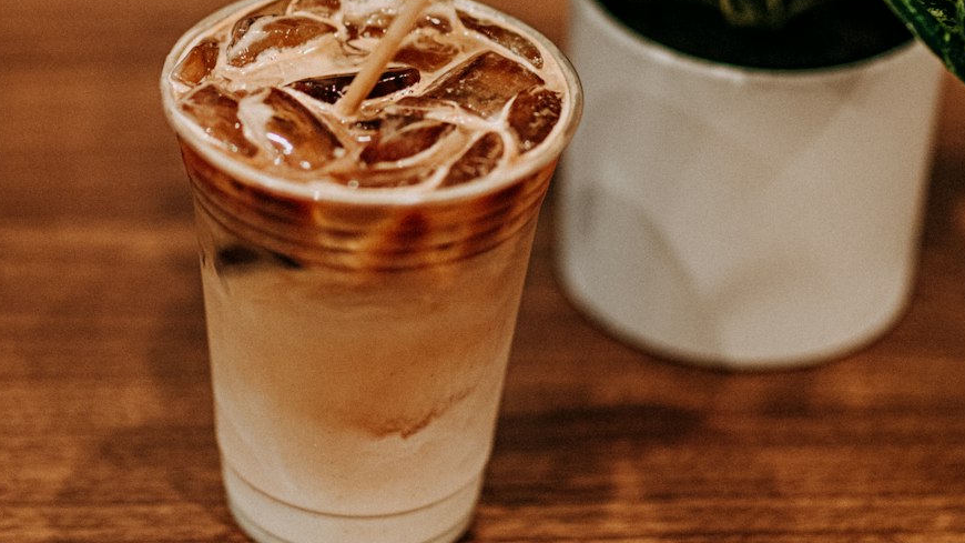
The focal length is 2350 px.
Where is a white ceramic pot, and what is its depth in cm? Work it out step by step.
Pixel: (741, 195)
Endpoints: (567, 149), (917, 244)
Apparent size = sqrt((917 - 567)^2 + (244 - 149)^2) = 363 px
True size ≈ 10.0 cm
Depth = focal length * true size / apparent size = 2350 * 10.0 / 363 = 64.7 cm
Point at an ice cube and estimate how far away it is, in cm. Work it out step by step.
Pixel: (343, 81)
Endpoints: (290, 87), (418, 78)
Apparent size = sqrt((418 - 290)^2 + (87 - 78)^2) = 128 px
True size ≈ 3.1 cm
Depth = focal length * true size / apparent size = 2350 * 3.1 / 128 = 56.9 cm
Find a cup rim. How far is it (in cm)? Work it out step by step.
Pixel: (383, 190)
Endpoints: (163, 109), (572, 131)
Apparent size = sqrt((572 - 163)^2 + (131 - 109)^2) = 410 px
True size ≈ 9.2 cm
Depth = focal length * true size / apparent size = 2350 * 9.2 / 410 = 52.7 cm
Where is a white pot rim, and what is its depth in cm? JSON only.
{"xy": [697, 59], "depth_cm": 63.6}
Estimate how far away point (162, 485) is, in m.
0.611
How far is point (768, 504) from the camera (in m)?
0.614
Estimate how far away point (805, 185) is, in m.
0.637
